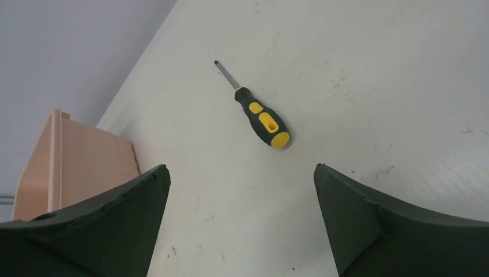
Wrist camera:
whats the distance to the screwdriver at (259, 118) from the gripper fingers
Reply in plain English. 4.7 inches from the fingertips.
